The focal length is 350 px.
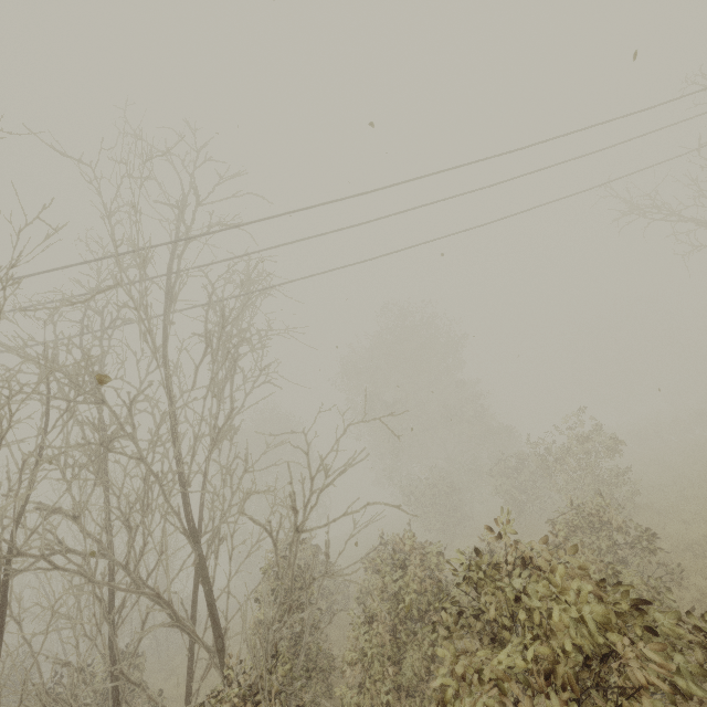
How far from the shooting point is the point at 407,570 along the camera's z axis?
778cm

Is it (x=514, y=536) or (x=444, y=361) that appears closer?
(x=514, y=536)

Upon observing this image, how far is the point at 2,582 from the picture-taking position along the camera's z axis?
15.4 ft

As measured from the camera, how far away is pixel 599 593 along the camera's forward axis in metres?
3.59

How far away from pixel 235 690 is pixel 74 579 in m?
29.2

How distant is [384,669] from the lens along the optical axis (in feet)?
20.7

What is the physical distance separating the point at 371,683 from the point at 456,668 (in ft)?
11.7

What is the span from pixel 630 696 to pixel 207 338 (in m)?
8.05

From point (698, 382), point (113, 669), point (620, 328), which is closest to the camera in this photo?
point (113, 669)

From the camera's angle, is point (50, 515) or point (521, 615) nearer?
point (521, 615)

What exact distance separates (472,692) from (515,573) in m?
1.19

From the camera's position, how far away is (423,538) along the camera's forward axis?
23.1m

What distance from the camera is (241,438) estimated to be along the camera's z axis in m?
33.1

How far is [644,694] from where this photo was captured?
323cm

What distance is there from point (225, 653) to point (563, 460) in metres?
13.8

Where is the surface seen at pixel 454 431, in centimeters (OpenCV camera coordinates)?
(754, 581, 2636)

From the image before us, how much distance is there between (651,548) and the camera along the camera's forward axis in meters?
7.77

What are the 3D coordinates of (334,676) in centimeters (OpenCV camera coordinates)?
(-47, 779, 852)

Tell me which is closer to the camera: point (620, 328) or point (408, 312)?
point (408, 312)

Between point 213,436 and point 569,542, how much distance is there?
24.2 feet

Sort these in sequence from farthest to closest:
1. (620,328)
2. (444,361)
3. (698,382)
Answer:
1. (620,328)
2. (698,382)
3. (444,361)
